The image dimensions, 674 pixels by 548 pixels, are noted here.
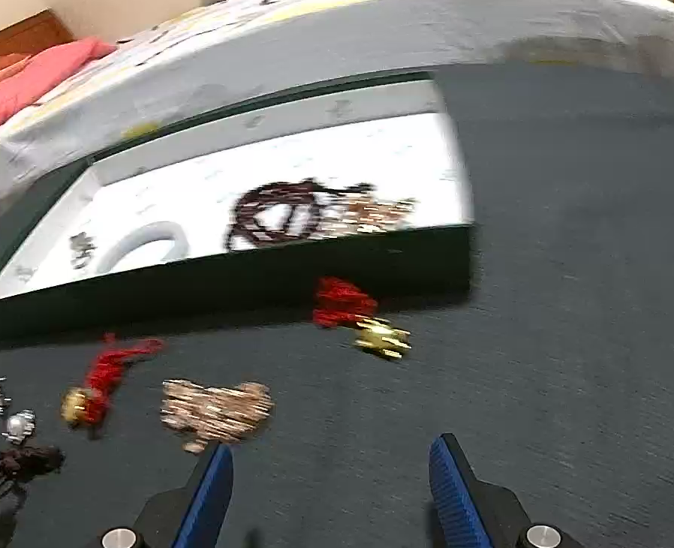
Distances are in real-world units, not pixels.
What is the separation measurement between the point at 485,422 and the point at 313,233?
5.48 inches

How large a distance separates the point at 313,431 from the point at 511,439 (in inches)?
2.73

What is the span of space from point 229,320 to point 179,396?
46mm

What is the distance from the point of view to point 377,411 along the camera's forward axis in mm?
157

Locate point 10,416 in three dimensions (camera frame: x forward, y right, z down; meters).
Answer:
(0.200, -0.183, 0.073)

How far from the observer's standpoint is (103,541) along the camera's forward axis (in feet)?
0.215

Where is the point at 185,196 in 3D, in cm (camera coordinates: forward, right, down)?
(33.1, -11.3, -6.0)

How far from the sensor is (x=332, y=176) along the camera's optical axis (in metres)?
0.293

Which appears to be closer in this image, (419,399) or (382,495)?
(382,495)

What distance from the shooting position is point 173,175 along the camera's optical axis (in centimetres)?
37.1

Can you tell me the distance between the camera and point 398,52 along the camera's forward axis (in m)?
0.512

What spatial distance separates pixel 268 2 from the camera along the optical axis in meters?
0.980

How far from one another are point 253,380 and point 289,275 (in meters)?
0.046

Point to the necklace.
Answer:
(29,461)

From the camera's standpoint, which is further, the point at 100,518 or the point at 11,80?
the point at 11,80

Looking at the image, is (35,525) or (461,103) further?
(461,103)

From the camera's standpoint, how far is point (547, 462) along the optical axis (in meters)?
0.126

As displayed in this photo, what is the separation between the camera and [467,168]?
27.0cm
